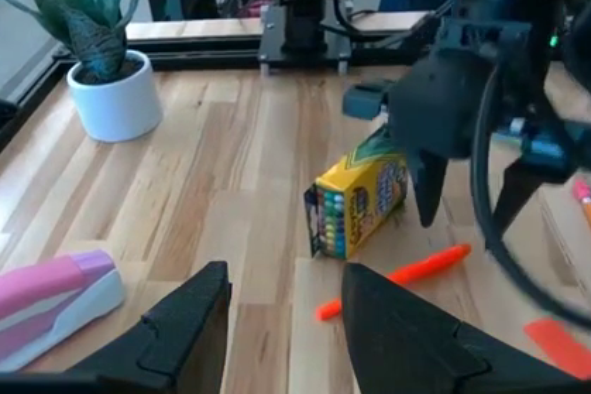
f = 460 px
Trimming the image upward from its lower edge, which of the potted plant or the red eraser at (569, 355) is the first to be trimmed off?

The red eraser.

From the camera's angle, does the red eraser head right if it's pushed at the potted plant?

No.

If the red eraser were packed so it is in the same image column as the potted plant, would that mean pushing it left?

Yes.

